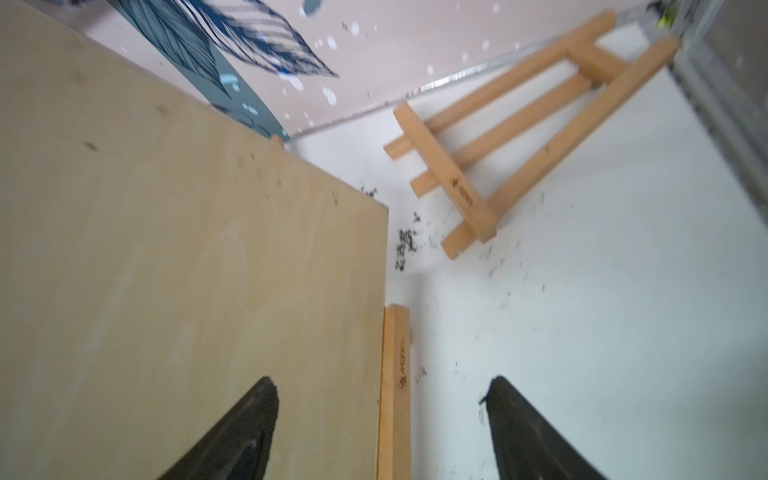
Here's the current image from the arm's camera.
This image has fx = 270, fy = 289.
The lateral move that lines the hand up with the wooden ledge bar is 1.1 cm right.
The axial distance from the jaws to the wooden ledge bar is 7.1 cm.
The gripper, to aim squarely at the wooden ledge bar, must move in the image down.
